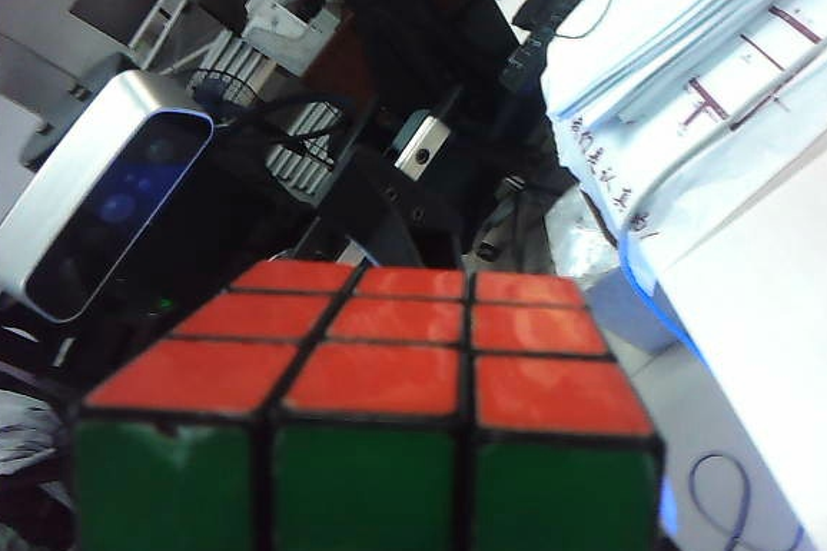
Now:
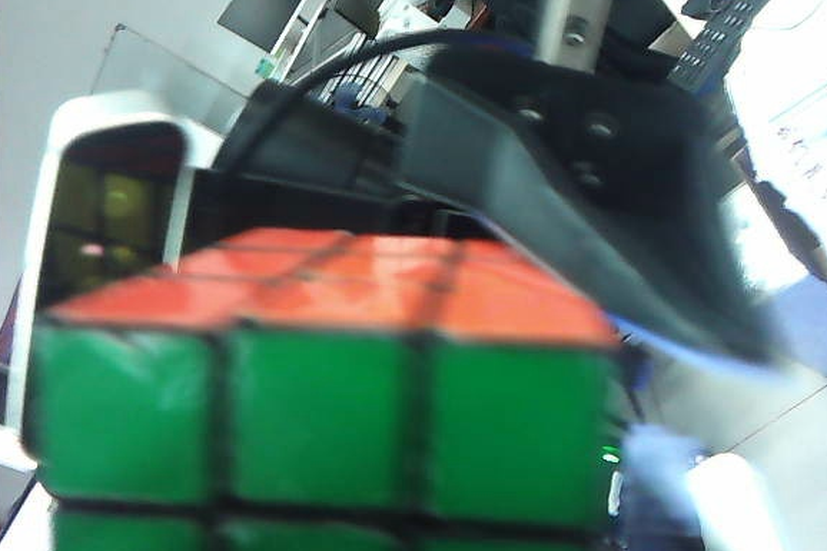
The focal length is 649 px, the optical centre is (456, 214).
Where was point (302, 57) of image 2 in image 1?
[164, 52]
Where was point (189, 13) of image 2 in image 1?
[37, 0]
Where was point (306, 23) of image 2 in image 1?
[169, 17]
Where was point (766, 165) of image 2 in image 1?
[566, 154]
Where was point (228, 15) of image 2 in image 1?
[81, 3]
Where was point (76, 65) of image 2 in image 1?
out of view
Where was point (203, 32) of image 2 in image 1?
[52, 20]
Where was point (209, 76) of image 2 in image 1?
[59, 68]
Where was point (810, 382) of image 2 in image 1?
[637, 358]
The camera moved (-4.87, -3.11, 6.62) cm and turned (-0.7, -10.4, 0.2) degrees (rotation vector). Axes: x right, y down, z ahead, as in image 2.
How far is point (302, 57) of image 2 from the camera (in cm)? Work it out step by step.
Same point in image 1: (164, 52)
Lens distortion: small
Without the rotation = (164, 52) rotated by (0.7, 10.4, -0.2) degrees = (295, 54)
Disparity in x = 295 − 302 = -7 px, too small to triangulate
Depth ≈ 312.4 cm
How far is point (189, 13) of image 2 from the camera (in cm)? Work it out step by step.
Same point in image 1: (37, 0)
Lens distortion: small
Without the rotation = (37, 0) rotated by (0.7, 10.4, -0.2) degrees = (186, 12)
Disparity in x = 186 − 189 = -3 px, too small to triangulate
Depth ≈ 330.6 cm
